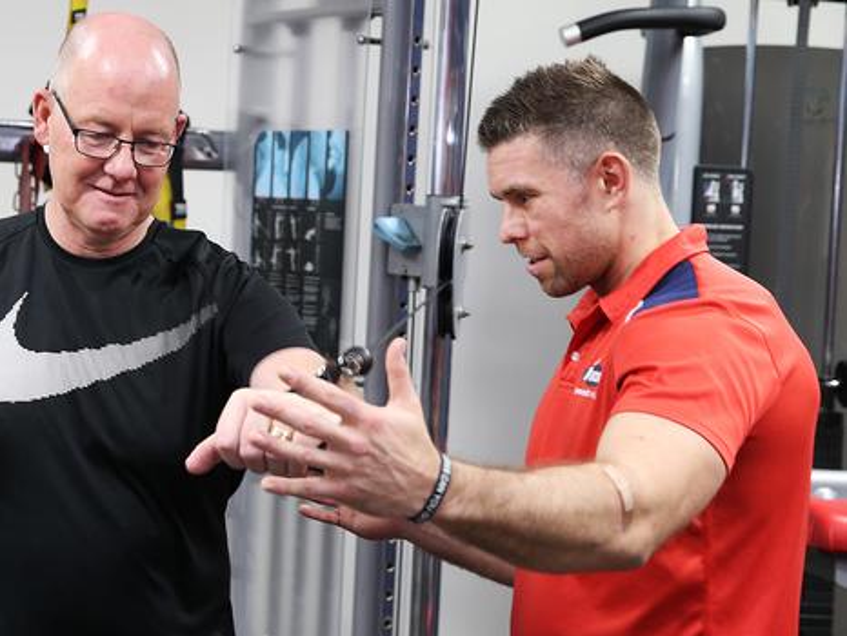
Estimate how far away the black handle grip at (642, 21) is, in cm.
299.0
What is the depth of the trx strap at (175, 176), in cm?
269.1
